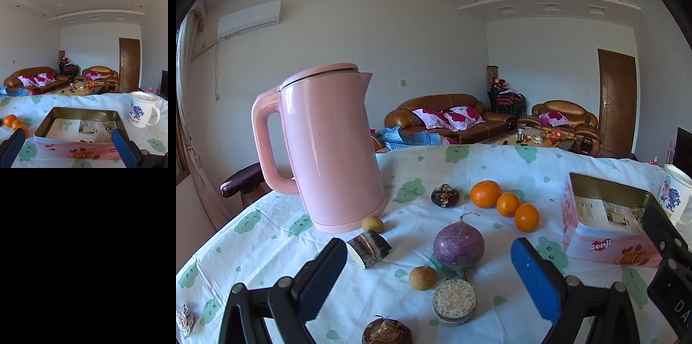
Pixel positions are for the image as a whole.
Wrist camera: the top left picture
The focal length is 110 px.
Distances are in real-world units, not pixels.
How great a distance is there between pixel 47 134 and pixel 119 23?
15.609 ft

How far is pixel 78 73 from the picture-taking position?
446.2cm

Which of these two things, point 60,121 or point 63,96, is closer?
point 60,121

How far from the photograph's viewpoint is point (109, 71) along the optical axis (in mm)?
3848

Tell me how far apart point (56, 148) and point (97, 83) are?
232.1cm

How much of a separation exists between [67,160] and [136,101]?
0.24 m

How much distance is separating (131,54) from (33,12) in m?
3.94

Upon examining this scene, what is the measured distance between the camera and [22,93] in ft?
4.40

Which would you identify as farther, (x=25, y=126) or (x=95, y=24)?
(x=95, y=24)

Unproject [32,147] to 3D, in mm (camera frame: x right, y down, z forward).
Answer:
(-117, 145, 189)

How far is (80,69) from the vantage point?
4.53m

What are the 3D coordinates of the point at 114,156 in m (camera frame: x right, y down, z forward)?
(0.067, 0.141, 0.168)

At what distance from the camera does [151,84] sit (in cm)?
275.4

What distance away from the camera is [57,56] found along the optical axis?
4.43 m

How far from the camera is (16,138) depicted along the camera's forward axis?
0.07 meters

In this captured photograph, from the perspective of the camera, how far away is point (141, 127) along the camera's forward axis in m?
0.28
